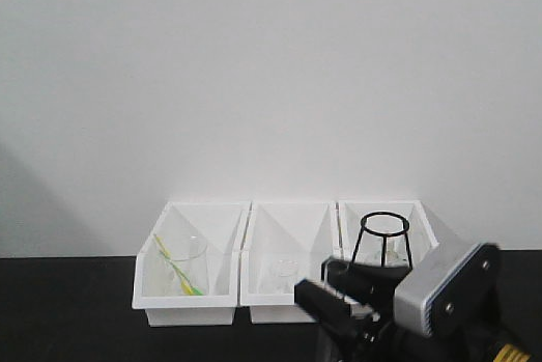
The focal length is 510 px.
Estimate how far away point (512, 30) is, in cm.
84.3
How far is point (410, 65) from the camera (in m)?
0.86
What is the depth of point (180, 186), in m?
0.94
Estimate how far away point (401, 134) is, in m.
0.90
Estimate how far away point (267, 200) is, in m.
0.95
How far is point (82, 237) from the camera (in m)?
0.98
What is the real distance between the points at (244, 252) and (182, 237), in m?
0.21
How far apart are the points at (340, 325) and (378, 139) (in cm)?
53.0
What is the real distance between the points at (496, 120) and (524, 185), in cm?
14.5
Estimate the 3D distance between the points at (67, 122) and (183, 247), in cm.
29.7
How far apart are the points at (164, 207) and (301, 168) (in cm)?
26.5
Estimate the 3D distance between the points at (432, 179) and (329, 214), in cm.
20.1
